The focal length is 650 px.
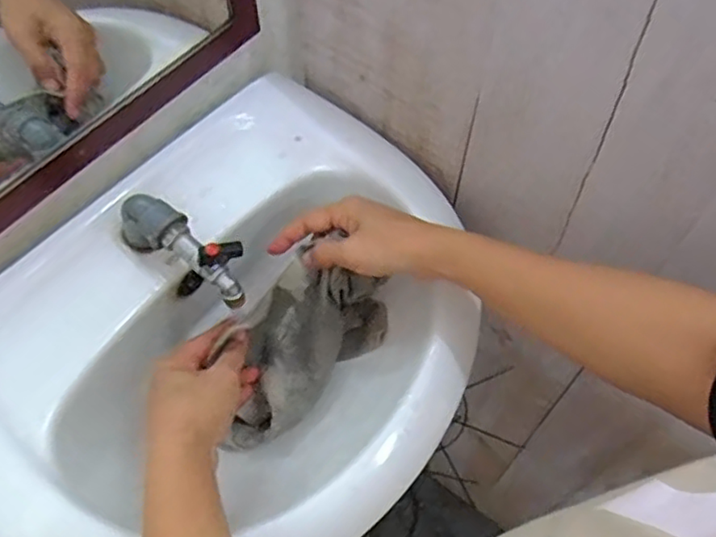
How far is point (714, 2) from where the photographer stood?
0.351 metres

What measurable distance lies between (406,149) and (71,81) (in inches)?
12.93

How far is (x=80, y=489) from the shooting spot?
0.476 meters

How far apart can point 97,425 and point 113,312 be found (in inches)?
3.35

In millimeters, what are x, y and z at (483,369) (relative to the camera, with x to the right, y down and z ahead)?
(163, 130, 829)

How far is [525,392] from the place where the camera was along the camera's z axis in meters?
0.850

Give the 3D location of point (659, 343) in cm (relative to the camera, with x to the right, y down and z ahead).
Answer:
(18.8, 4.7, 39.1)

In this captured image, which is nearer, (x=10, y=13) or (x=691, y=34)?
(x=691, y=34)

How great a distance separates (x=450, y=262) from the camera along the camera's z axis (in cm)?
48.0

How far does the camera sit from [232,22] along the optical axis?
1.835 ft

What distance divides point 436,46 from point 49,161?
0.308 meters

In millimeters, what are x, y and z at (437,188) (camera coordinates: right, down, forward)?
(76, -77, 619)

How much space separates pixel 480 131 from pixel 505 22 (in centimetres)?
10.7

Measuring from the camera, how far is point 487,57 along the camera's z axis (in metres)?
0.496

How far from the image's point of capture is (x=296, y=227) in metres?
0.553

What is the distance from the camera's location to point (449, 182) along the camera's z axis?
61.9 cm

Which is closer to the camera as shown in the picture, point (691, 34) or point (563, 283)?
point (691, 34)

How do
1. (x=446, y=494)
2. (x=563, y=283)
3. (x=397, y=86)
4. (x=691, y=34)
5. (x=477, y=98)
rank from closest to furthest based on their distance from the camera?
1. (x=691, y=34)
2. (x=563, y=283)
3. (x=477, y=98)
4. (x=397, y=86)
5. (x=446, y=494)

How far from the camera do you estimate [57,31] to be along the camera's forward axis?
0.644 metres

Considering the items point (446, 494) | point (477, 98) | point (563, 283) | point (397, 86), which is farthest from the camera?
point (446, 494)

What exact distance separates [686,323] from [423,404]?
0.693ft

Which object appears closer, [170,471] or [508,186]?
[170,471]

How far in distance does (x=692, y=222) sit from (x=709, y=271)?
0.159 ft
